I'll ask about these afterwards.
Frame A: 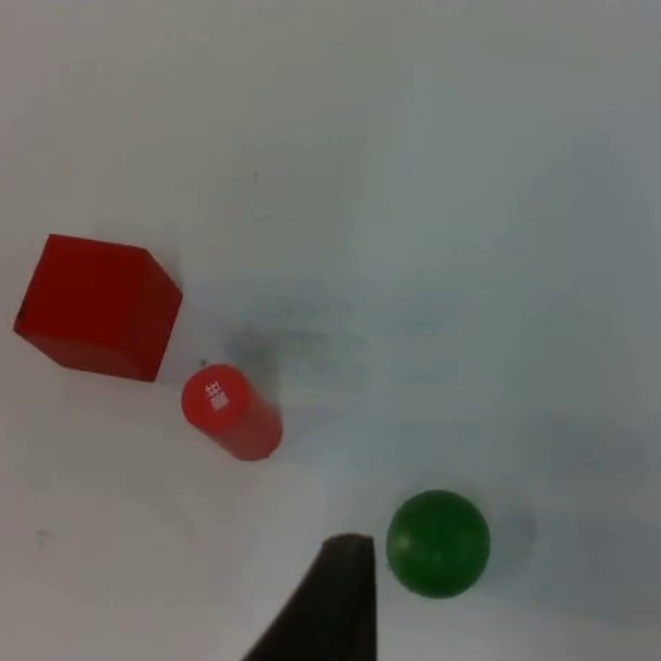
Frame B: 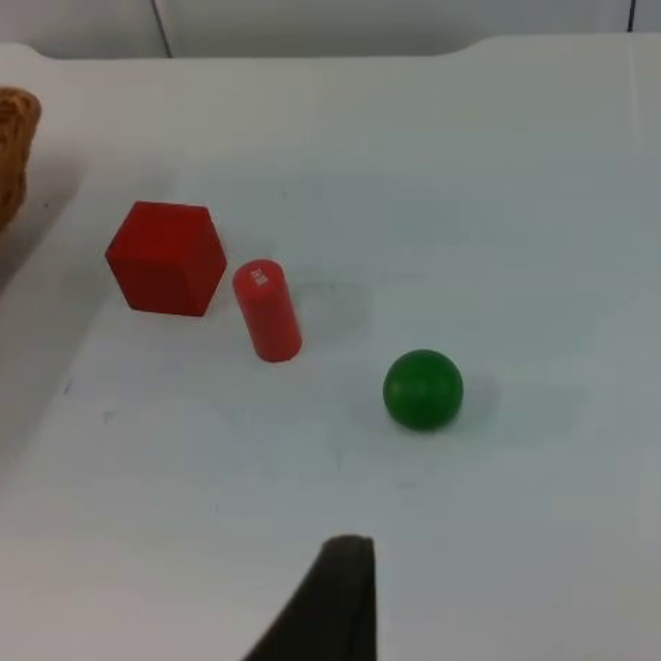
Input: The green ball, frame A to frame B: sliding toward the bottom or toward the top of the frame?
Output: toward the top
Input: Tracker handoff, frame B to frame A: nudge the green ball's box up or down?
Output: down
